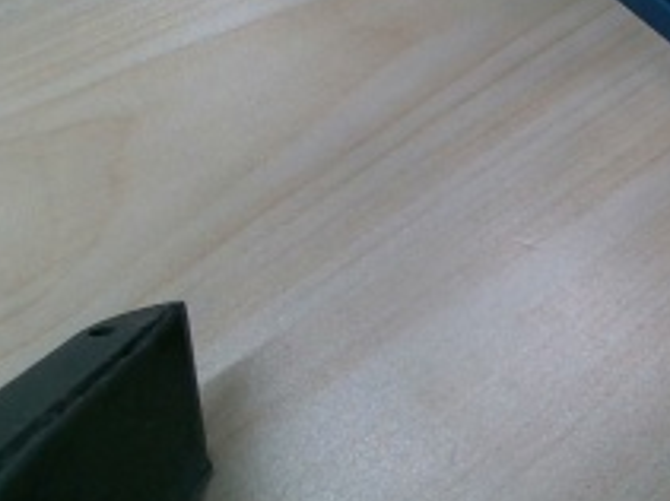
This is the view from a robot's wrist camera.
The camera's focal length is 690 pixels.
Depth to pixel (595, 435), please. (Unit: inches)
3.7

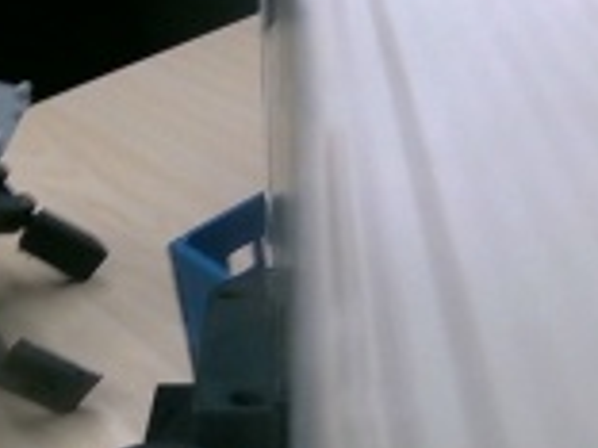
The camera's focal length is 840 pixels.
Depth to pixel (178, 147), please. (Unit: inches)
21.5

